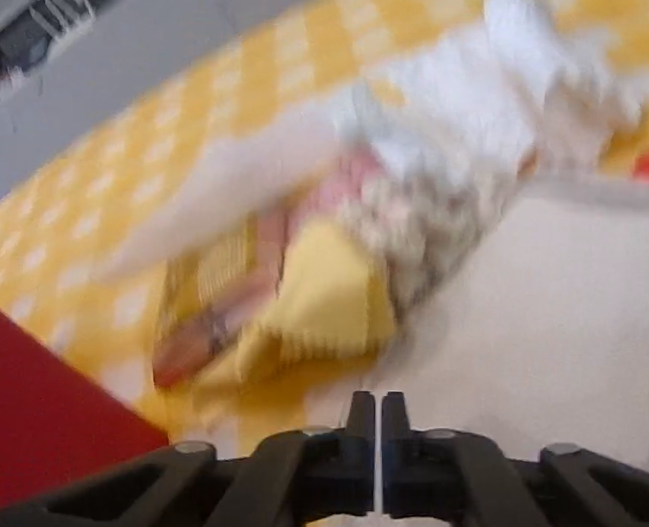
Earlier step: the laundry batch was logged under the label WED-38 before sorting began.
Query: Find the distance between the spot at x=52, y=97 and the camera. (in cm)
Result: 159.9 cm.
Query: Compare the white towel near x=510, y=93 with the small yellow cloth near x=328, y=290: which one is closer to the camera?
Result: The small yellow cloth.
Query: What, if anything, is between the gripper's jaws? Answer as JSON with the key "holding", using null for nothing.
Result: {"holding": null}
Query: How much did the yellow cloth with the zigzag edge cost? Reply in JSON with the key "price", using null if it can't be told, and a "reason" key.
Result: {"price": null, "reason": "The photo can't show what the cloth cost."}
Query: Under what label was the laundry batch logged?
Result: WED-38
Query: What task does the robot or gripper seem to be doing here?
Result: Sorting or tidying cloths
